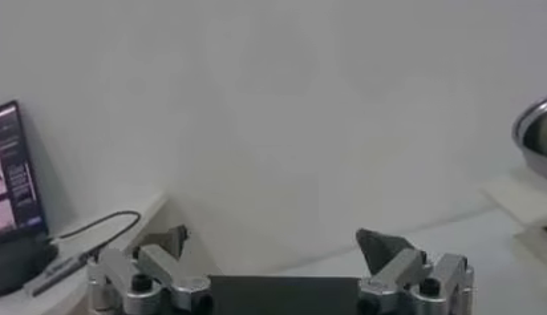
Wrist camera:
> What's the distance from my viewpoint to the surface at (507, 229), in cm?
roughly 66.9 cm
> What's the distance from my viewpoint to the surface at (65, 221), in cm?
roughly 87.6 cm
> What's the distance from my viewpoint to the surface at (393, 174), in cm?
roughly 74.8 cm
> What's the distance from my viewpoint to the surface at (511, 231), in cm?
roughly 65.8 cm
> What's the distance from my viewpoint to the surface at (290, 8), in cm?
roughly 71.5 cm
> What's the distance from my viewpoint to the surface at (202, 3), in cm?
roughly 73.6 cm
